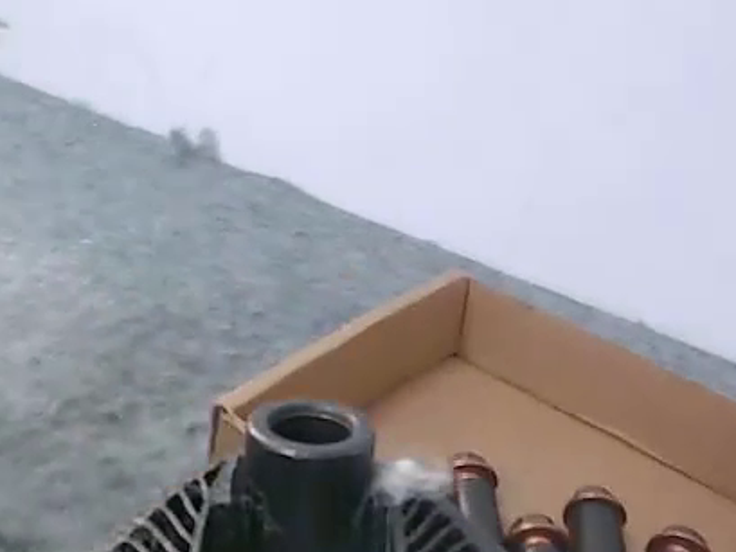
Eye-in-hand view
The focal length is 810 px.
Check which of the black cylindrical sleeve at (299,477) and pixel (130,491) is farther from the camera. Pixel (130,491) is deeper.
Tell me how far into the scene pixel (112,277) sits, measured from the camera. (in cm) Somewhere near 37.2 centimetres.
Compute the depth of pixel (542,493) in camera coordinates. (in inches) It's about 11.4 inches away.
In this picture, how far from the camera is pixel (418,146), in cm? It's 45.6 centimetres away.
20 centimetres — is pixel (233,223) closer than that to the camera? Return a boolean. False
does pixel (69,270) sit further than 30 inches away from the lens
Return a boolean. False
